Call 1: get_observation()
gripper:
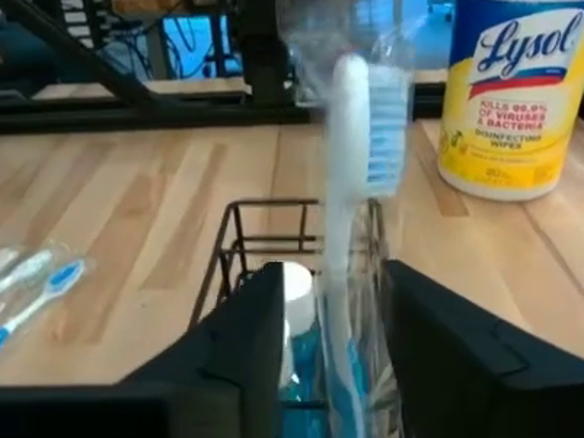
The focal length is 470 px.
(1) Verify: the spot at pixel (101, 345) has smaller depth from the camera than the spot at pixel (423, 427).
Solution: no
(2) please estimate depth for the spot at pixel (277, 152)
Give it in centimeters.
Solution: Approximately 50.0 cm.
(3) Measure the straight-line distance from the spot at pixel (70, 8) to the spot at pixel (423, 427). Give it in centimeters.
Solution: That's roughly 178.4 cm.
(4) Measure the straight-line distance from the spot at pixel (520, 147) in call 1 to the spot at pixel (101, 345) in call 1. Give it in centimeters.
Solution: 33.5 cm
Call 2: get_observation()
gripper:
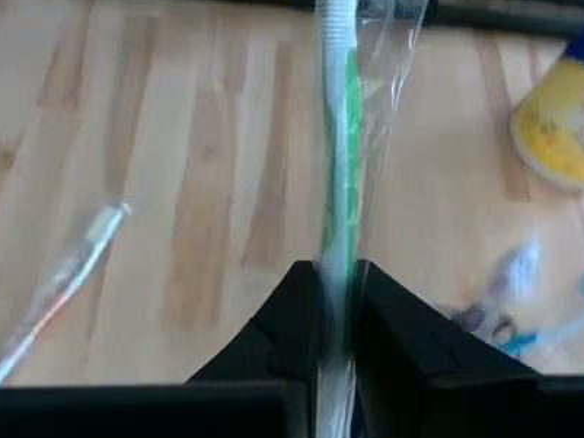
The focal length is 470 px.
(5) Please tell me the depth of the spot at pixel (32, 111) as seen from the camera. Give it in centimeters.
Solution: Approximately 39.9 cm.
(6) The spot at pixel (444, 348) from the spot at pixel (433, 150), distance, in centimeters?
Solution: They're about 38.4 cm apart.
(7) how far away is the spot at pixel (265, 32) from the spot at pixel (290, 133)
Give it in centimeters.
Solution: It's about 11.9 cm.
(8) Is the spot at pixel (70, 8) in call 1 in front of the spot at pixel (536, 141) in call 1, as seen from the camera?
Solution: no
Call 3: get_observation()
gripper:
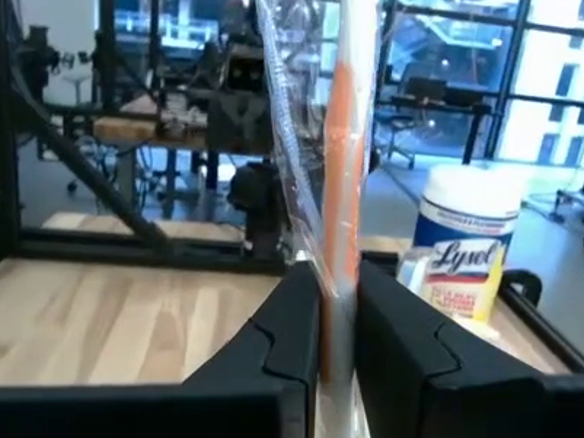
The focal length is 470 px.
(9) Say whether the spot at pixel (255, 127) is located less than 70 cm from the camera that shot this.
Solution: yes
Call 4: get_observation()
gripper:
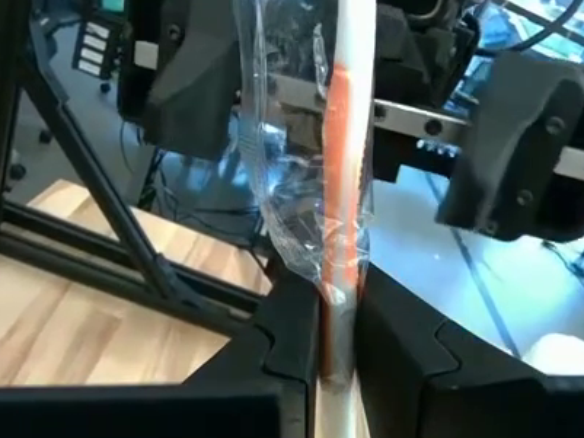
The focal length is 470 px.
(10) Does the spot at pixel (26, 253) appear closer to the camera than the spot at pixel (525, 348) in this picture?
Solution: yes
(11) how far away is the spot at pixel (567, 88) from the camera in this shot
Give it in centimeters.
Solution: The spot at pixel (567, 88) sits about 14.5 cm away.
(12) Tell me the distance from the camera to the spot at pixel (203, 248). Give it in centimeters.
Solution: 67.1 cm from the camera.
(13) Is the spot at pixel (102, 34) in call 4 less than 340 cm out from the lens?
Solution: yes
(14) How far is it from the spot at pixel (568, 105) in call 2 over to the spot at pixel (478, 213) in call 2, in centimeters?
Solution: Estimated: 10.9 cm.
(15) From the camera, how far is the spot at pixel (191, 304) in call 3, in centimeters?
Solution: Somewhere near 60.7 cm.
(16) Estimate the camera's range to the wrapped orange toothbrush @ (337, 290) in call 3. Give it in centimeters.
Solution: 9.6 cm.
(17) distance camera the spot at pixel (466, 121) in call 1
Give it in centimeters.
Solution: Around 38.2 cm.
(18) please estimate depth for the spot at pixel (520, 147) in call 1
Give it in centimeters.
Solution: Approximately 37.0 cm.
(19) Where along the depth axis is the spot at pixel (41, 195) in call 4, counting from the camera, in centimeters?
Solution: Close to 62.1 cm.
